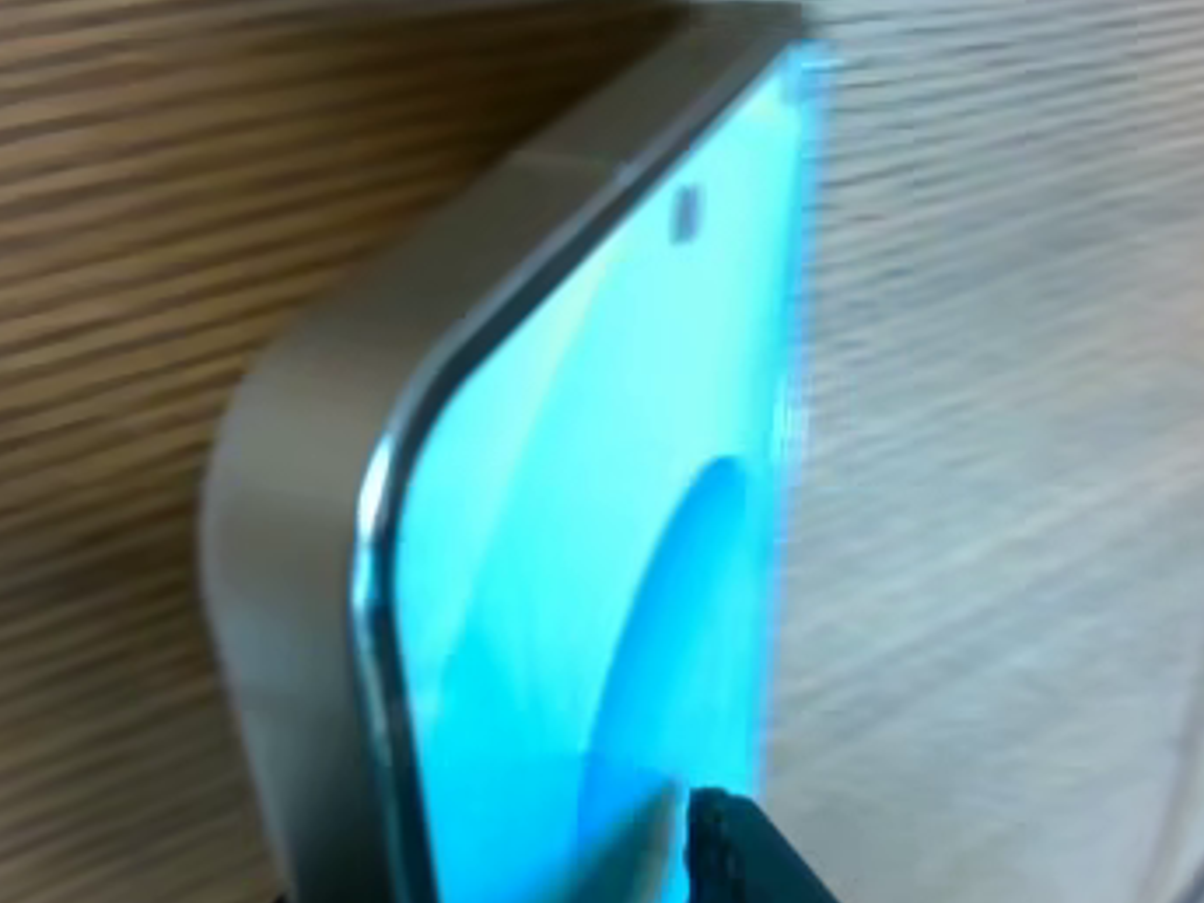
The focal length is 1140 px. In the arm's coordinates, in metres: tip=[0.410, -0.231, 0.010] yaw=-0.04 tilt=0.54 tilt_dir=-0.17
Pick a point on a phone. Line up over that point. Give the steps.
Phone: at (512, 432)
Where the gripper would land: (569, 847)
Gap right in the picture ≈ -0.010 m
Gap up in the picture ≈ 0.048 m
Picture right, in the arm's axes = (cos(yaw), sin(yaw)) = (cos(-0.04), sin(-0.04)) = (0.999, -0.040)
Picture up, in the arm's axes = (-sin(yaw), cos(yaw)) = (0.040, 0.999)
Move = gap right * picture right + gap up * picture up = -0.010 * (0.999, -0.040) + 0.048 * (0.040, 0.999) = (-0.008, 0.048) m
Target = tip + move = (0.410, -0.231) + (-0.008, 0.048) = (0.402, -0.183) m
Length of the move = sqrt((-0.008)^2 + 0.048^2) = 0.049 m
Lined up already (within 0.02 m)? 0.049 >= 0.02, so no
